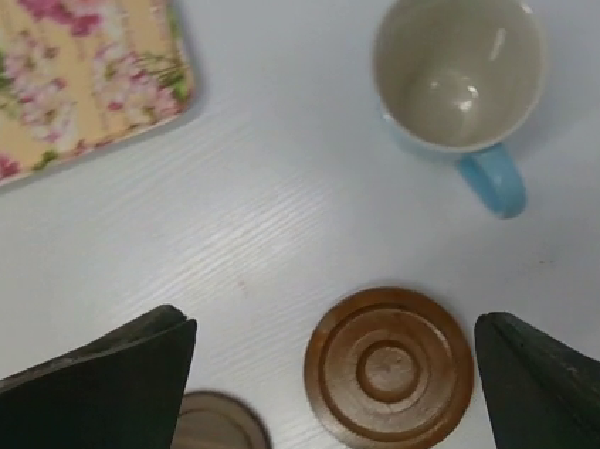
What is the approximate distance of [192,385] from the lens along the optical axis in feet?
1.236

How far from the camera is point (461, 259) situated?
0.350 metres

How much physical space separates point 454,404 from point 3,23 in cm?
39.3

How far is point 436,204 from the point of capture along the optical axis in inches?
13.89

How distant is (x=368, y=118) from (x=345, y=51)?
0.046 m

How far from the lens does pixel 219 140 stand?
1.230 ft

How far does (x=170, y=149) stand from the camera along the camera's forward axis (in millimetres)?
380

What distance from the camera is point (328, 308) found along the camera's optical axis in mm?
363

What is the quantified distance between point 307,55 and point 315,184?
0.084m

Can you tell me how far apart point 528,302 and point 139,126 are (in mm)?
278

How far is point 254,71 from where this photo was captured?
0.372 metres

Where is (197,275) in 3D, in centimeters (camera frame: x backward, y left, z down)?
(-37.6, 6.8, 3.4)

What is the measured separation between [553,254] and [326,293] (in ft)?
0.484

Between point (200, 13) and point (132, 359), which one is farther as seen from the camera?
point (200, 13)

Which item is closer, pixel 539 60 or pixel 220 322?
pixel 539 60

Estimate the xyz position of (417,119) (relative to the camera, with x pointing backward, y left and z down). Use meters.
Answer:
(-0.350, -0.074, -0.066)

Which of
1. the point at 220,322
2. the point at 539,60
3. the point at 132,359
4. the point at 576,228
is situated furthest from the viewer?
the point at 220,322

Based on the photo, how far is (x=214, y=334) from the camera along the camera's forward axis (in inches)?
14.74

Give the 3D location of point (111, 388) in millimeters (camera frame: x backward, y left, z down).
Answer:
(-101, 34, 29)

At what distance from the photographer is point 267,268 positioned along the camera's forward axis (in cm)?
36.9

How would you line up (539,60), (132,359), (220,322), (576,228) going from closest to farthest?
(132,359) → (539,60) → (576,228) → (220,322)

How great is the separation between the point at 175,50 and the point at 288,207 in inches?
5.00

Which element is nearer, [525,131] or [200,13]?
[525,131]
